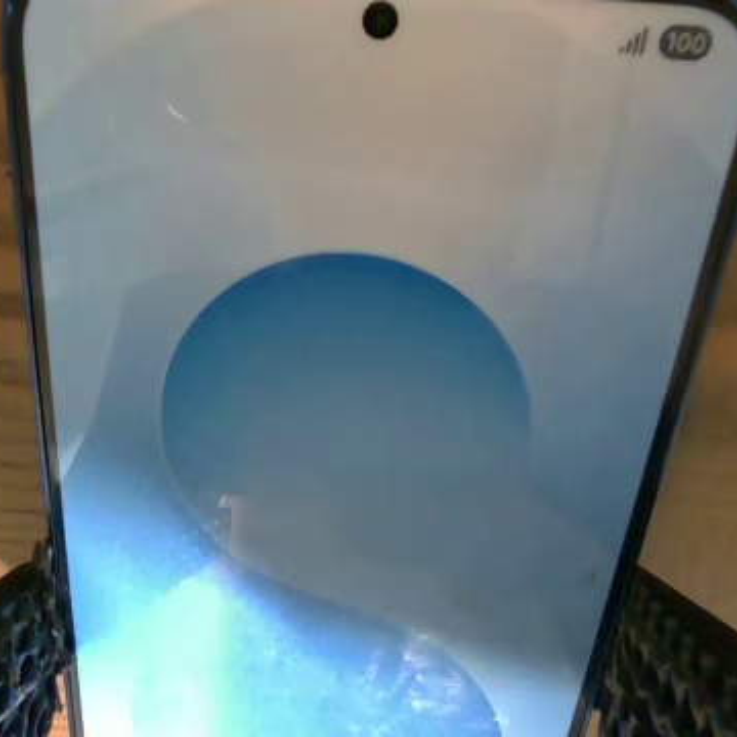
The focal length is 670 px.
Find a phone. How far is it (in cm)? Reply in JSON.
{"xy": [381, 205], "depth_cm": 7.0}
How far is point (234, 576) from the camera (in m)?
0.09
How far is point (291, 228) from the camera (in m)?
0.07
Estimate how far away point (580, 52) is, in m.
0.06
